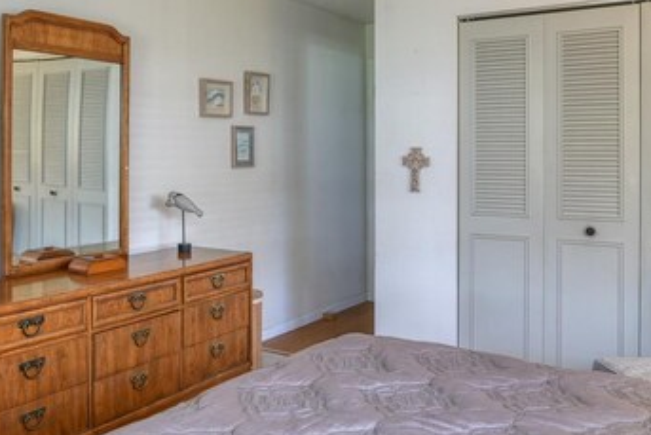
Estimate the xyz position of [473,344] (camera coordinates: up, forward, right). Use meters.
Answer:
(-0.70, 3.81, 0.83)

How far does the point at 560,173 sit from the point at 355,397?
6.96 feet

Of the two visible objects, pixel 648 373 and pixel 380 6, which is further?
pixel 380 6

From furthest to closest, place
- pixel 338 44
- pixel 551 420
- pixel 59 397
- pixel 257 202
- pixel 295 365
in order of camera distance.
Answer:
pixel 338 44 > pixel 257 202 > pixel 59 397 > pixel 295 365 > pixel 551 420

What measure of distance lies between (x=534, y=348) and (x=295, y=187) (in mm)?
2154

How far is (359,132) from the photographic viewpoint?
19.2 ft

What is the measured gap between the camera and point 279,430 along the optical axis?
1.67 meters

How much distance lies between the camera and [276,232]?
15.9ft

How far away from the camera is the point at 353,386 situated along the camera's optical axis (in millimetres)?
1979

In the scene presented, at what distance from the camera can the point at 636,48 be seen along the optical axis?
3.27 meters

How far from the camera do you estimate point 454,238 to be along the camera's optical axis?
381 centimetres

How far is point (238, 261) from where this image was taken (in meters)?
3.59

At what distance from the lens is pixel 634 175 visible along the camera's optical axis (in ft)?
11.0

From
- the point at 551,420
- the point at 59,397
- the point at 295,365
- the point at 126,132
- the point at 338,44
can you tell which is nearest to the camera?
the point at 551,420

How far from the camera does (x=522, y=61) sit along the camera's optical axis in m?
3.53

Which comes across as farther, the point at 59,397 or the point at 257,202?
the point at 257,202

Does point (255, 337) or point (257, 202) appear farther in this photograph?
point (257, 202)

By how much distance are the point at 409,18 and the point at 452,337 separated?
1.87 metres

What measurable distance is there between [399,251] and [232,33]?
1.83 meters

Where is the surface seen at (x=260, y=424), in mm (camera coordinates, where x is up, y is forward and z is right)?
(-516, 1696, -165)

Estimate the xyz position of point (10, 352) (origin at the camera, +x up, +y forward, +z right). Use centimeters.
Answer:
(-50, 248, -119)

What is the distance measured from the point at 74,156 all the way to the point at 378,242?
6.01ft

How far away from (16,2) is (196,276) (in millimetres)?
1576
